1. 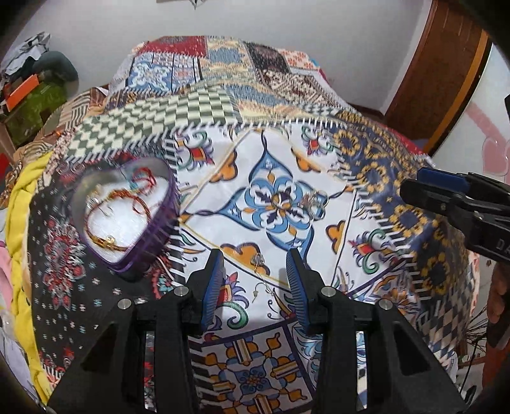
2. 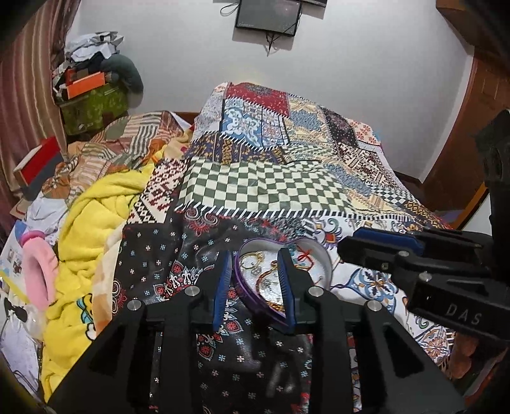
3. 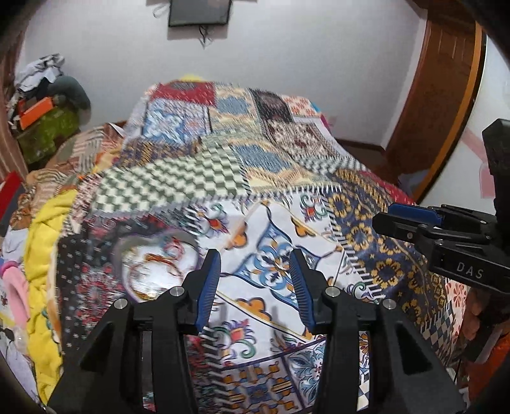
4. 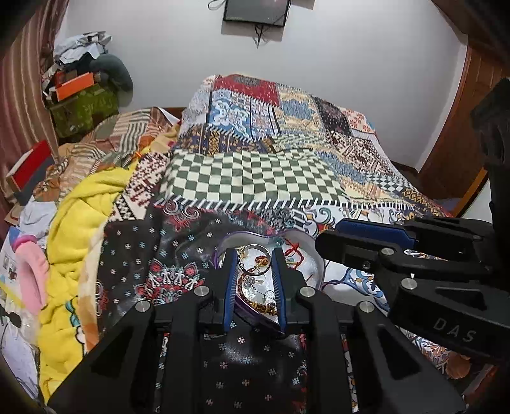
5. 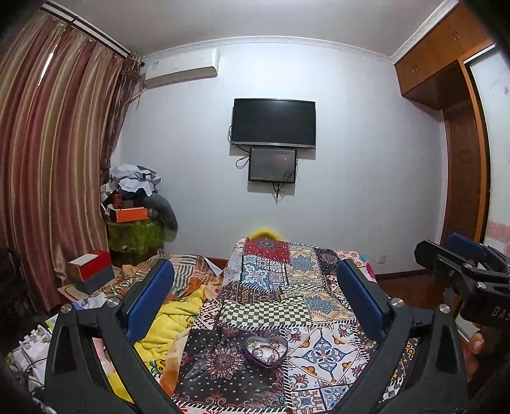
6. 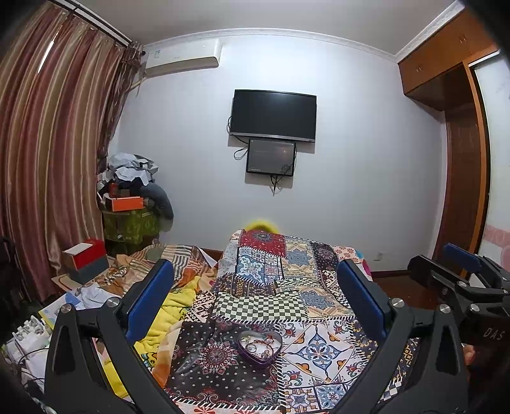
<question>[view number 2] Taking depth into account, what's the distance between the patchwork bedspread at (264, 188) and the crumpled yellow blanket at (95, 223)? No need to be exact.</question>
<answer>29 cm.</answer>
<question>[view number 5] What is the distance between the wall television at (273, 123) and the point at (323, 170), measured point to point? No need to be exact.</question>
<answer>60 cm.</answer>
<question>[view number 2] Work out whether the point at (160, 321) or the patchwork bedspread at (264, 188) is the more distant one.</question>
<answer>The patchwork bedspread at (264, 188).</answer>
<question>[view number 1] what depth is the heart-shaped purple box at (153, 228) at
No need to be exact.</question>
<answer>12 cm.</answer>
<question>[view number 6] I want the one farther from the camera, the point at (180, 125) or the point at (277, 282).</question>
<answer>The point at (180, 125).</answer>
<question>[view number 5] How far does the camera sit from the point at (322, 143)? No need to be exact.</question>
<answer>162 cm.</answer>
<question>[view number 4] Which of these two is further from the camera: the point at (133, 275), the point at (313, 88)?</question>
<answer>The point at (313, 88).</answer>
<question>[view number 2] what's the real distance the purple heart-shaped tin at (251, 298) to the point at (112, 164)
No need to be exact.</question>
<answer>65 cm.</answer>
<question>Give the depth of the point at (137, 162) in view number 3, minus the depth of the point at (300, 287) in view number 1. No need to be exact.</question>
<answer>31 cm.</answer>
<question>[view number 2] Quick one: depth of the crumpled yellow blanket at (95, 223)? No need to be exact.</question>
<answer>25 cm.</answer>
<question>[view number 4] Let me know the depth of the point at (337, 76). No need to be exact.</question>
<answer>116 cm.</answer>
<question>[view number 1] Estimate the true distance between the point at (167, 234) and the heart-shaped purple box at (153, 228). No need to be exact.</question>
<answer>2 cm.</answer>
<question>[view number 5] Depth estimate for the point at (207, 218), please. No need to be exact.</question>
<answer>179 cm.</answer>
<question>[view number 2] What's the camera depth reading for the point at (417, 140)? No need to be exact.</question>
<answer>143 cm.</answer>
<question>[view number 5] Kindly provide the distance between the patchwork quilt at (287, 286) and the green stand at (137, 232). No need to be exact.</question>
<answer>128 cm.</answer>
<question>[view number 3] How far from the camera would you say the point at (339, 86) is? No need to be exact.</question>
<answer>138 cm.</answer>
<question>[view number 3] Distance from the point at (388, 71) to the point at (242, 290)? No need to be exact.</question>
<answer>220 cm.</answer>
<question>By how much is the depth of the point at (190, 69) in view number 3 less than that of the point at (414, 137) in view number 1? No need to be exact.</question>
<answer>30 cm.</answer>
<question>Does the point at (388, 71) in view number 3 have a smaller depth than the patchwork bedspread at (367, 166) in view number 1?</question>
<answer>No.</answer>
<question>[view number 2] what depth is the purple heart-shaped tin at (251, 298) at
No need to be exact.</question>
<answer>16 cm.</answer>
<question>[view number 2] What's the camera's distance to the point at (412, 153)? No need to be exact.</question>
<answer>155 cm.</answer>
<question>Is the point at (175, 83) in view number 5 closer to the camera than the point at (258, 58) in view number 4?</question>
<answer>No.</answer>
